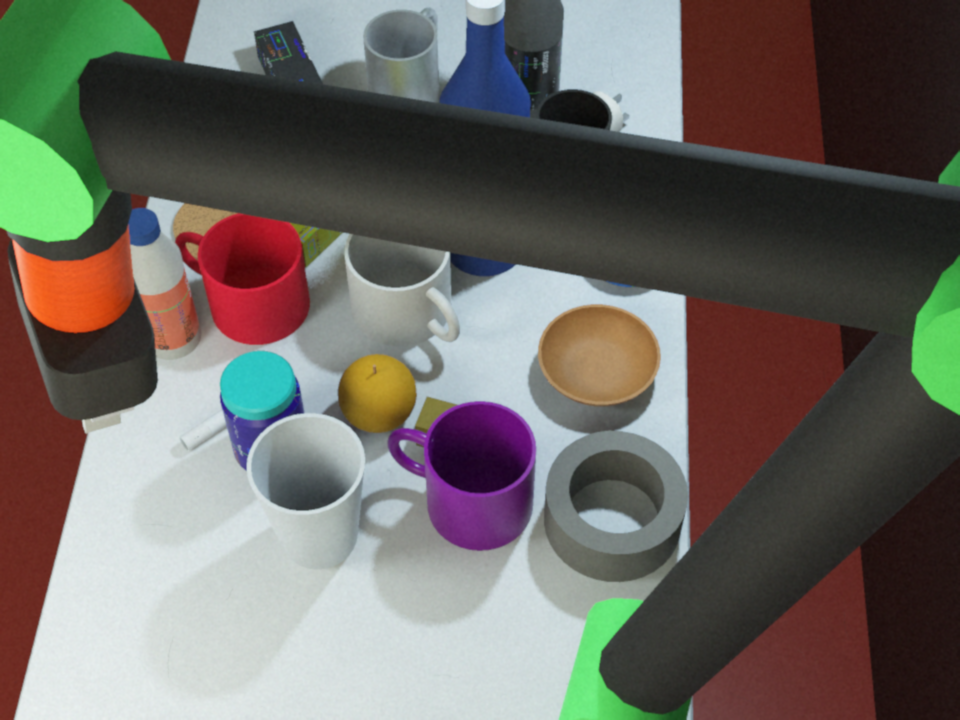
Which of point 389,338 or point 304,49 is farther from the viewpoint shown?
point 304,49

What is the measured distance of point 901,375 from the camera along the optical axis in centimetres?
57.9

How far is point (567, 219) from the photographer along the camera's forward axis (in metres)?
0.559

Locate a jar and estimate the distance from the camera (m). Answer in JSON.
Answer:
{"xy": [257, 398], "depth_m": 1.161}

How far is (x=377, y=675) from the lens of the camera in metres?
1.137

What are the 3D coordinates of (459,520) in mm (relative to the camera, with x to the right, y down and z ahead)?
(-16, 126, 1164)

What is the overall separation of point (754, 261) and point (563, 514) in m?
0.641

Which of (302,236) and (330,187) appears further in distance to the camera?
(302,236)

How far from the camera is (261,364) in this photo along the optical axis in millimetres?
1180

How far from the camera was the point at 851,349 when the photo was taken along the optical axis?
2.057m

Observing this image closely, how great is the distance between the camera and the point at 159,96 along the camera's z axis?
1.962ft

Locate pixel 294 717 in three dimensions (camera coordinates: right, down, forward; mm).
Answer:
(-140, 270, 1118)

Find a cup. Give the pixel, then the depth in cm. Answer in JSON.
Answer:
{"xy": [307, 481], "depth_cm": 119.7}

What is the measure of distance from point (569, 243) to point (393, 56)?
38.09 inches

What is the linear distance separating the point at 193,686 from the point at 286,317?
337mm

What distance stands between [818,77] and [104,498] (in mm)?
1586

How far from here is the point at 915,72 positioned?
5.831 ft

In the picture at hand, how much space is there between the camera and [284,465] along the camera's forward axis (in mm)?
1169

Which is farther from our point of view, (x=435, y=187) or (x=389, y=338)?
(x=389, y=338)
